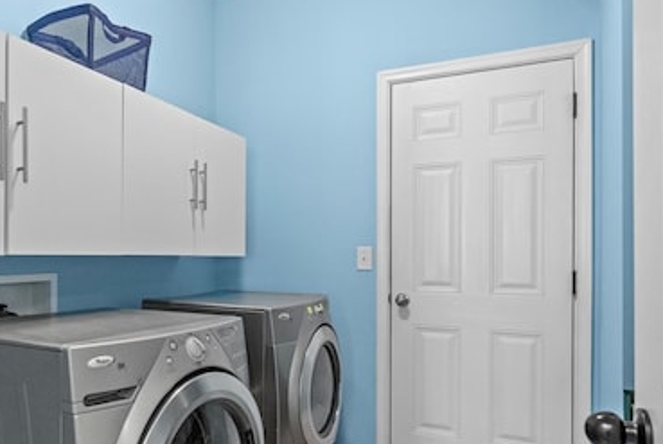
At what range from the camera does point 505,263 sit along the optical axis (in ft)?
8.21

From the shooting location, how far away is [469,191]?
2.57 meters

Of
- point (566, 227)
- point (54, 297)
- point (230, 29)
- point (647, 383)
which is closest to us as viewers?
point (647, 383)

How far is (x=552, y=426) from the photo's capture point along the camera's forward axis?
94.0 inches

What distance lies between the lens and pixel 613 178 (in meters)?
2.07

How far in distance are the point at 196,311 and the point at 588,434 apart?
160 cm

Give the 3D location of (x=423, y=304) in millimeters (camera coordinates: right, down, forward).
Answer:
(440, 424, 2605)

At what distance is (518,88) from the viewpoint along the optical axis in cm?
253

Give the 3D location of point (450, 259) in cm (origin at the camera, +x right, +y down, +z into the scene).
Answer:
(56, 20, 258)

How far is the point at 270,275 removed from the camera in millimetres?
2831

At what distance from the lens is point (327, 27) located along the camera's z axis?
2.85m

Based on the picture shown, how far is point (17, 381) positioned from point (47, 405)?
12 centimetres

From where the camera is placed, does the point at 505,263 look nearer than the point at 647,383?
No

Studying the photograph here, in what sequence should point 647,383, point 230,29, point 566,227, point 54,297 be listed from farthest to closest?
point 230,29, point 566,227, point 54,297, point 647,383

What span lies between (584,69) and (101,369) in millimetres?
2326

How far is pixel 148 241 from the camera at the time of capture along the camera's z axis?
1.89 meters

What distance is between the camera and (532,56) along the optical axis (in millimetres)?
2507

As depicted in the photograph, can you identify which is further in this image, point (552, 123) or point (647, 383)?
point (552, 123)

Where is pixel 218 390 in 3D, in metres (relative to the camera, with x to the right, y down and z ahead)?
(-0.32, 0.47, 1.33)

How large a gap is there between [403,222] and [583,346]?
96cm

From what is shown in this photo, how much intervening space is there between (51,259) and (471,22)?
220 cm

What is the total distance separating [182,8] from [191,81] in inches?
15.1
